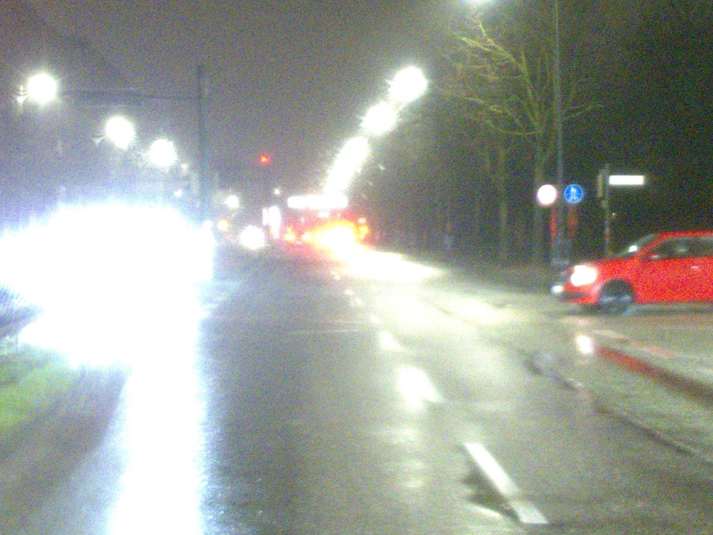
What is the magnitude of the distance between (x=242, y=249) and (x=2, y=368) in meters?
27.5

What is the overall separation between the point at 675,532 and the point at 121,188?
34.6 meters

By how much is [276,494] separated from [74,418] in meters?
3.81

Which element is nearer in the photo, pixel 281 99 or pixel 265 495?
pixel 265 495

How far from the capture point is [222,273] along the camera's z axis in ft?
138

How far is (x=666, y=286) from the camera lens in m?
27.8

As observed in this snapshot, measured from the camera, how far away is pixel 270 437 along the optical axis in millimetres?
11847

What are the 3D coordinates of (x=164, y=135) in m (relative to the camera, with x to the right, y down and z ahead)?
(-5.11, -3.49, 41.79)

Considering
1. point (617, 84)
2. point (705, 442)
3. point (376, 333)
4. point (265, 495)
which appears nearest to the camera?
point (265, 495)

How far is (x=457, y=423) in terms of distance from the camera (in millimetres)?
12890

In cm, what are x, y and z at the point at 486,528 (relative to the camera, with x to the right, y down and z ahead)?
(70, 140, 851)

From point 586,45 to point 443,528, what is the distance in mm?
51618

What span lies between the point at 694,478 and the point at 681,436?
2283 millimetres

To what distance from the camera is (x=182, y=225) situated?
138 ft

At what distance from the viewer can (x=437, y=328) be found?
2377 centimetres

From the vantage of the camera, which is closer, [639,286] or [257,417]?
[257,417]

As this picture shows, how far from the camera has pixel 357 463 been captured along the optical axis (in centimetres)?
1081

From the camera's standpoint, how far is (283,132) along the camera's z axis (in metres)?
42.2

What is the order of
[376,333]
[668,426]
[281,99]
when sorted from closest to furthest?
[668,426] → [376,333] → [281,99]

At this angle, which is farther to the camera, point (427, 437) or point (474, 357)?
point (474, 357)

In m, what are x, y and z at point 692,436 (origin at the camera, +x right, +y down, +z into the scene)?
(2.60, 1.30, 12.25)

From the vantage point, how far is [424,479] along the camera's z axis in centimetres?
998

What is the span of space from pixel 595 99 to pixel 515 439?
41.6m
